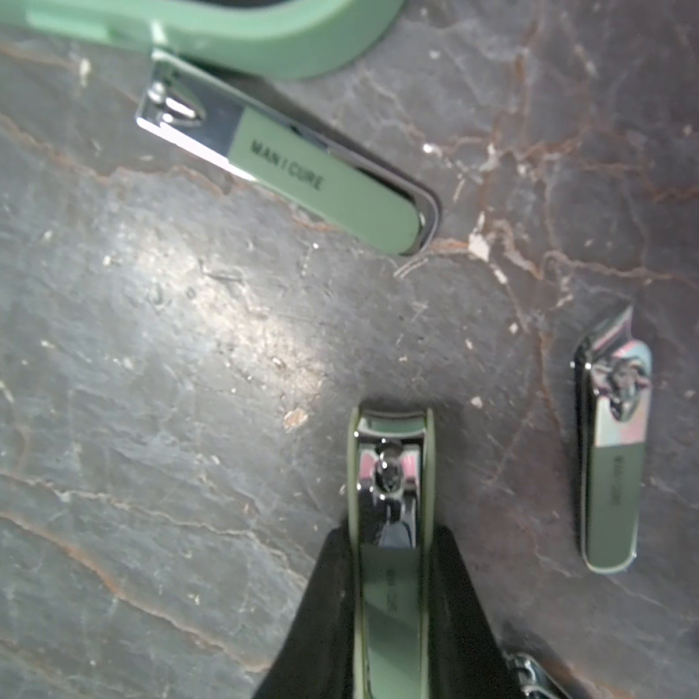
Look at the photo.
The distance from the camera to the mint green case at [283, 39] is 66 mm.
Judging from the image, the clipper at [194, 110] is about 60 mm long.
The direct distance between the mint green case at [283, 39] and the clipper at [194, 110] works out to 22 mm.
